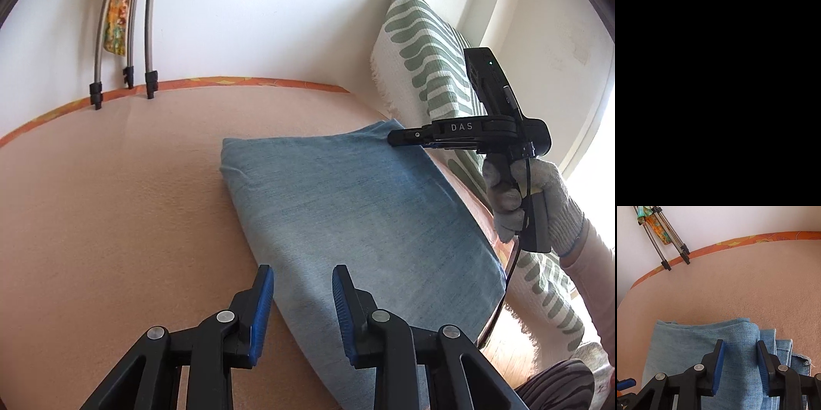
farther object (point [815, 282] | the pants at [743, 373]): point [815, 282]
point [781, 209] camera distance (mm): 286
direct distance the pants at [743, 373]–point [627, 336] (mm): 438
camera range to point [627, 336] (mm): 371
spatial distance point [666, 332] to point [711, 212] (mm): 399
depth at point [735, 215] (mm): 353
